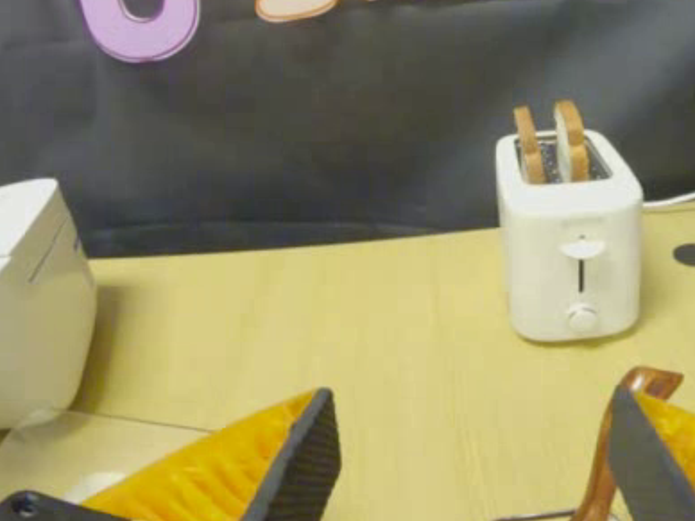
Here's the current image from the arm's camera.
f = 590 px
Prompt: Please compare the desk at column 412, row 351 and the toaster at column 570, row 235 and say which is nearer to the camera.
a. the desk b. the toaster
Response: b.

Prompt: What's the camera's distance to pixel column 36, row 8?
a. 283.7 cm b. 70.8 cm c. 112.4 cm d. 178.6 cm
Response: b.

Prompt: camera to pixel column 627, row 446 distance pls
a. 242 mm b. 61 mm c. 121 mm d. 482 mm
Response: c.

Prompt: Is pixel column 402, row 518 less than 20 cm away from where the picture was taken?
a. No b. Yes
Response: a.

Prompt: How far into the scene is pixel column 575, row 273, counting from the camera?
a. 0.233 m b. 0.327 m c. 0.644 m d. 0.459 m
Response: d.

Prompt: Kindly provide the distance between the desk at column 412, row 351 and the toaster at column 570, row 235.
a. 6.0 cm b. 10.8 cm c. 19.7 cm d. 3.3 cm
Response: c.

